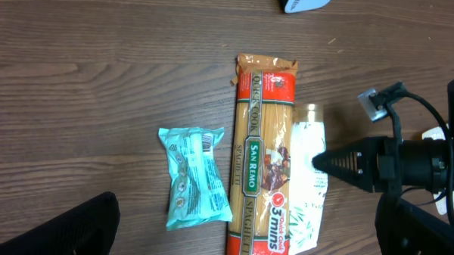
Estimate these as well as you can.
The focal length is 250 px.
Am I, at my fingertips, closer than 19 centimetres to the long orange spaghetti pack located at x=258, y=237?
no
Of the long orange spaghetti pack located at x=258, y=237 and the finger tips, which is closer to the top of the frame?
the finger tips
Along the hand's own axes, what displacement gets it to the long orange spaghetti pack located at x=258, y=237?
right: 2.0 centimetres / down: 19.8 centimetres / forward: 14.2 centimetres
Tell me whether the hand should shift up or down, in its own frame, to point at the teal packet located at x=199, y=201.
down
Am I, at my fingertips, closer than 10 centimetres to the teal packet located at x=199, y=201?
no
